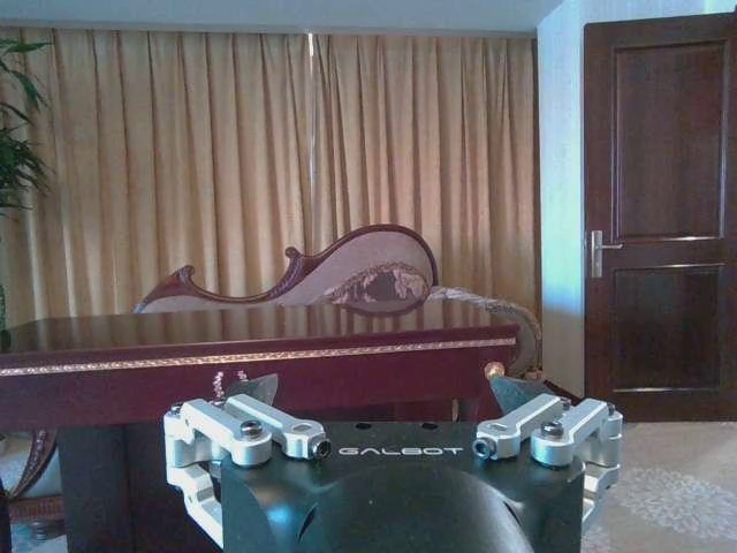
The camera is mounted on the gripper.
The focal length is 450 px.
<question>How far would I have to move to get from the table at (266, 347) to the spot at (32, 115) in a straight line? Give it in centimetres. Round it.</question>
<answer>approximately 284 cm</answer>
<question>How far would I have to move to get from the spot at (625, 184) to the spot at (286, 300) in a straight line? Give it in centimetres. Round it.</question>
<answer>approximately 184 cm</answer>
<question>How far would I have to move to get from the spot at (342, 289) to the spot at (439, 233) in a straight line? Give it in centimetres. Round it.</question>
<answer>approximately 113 cm</answer>
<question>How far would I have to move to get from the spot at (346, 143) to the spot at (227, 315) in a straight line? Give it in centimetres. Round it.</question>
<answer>approximately 210 cm</answer>
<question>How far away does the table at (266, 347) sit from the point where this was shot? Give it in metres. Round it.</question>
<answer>approximately 0.89 m</answer>
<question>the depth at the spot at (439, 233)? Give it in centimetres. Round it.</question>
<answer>approximately 313 cm</answer>
